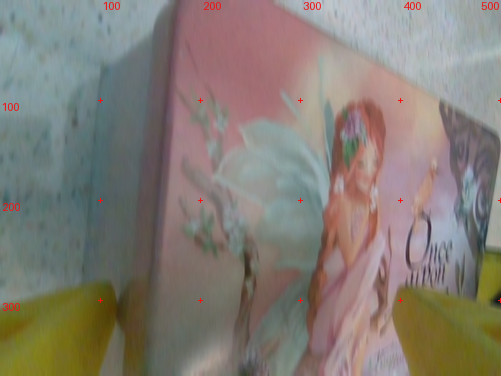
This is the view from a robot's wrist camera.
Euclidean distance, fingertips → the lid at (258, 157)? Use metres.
0.044 meters
